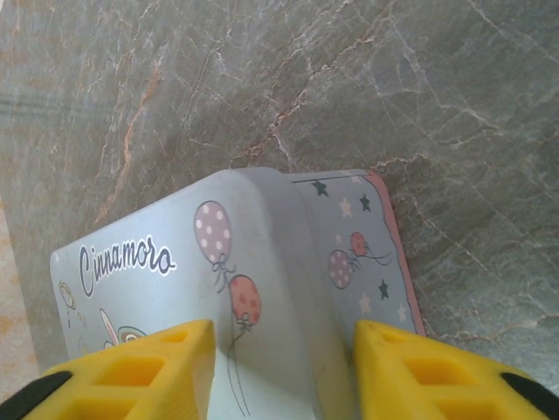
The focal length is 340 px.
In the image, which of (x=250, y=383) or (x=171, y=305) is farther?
(x=171, y=305)

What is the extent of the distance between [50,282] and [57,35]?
305 millimetres

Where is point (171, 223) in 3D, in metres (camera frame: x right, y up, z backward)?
(-0.033, -0.005, -0.102)

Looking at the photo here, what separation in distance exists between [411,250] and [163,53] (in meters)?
0.20

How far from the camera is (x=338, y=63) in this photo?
14.4 centimetres

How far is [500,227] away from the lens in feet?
0.37

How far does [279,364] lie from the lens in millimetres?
80

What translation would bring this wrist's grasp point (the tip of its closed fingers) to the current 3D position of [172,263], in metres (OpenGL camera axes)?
(-0.034, 0.018, -0.011)

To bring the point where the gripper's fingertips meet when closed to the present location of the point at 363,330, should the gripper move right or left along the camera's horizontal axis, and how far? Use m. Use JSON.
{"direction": "right", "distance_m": 0.019}

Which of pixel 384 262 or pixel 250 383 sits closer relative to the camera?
pixel 250 383

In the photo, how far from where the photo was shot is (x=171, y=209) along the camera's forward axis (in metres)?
0.10

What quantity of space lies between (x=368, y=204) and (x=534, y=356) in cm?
7.4

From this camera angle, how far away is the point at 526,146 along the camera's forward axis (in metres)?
0.11

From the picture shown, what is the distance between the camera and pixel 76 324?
17.1 cm

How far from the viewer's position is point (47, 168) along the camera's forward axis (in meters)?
0.40

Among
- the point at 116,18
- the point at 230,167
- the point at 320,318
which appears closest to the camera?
the point at 320,318

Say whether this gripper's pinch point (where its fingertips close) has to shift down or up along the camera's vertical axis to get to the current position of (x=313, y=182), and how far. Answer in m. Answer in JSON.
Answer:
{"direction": "up", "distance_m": 0.042}

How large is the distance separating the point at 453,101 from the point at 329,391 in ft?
0.33

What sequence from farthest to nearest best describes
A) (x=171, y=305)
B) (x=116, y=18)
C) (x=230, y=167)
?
(x=116, y=18)
(x=230, y=167)
(x=171, y=305)

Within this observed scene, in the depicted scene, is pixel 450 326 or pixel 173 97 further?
pixel 173 97

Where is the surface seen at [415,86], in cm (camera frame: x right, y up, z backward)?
(4.9, 4.5, -12.6)

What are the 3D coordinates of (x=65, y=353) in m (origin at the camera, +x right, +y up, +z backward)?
(-0.286, -0.193, -0.444)

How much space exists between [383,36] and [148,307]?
133mm

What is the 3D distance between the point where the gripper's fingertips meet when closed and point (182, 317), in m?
0.03

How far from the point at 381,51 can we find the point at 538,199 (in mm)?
76

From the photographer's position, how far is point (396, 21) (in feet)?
0.42

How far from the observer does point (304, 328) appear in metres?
0.08
